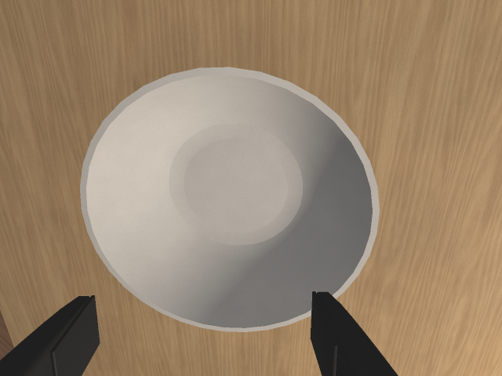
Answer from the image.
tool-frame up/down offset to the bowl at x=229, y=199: Up: 0.6 inches
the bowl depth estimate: 8.3 inches
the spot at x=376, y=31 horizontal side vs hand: Right
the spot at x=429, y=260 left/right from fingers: Right: 5.0 inches
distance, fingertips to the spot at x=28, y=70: 6.3 inches
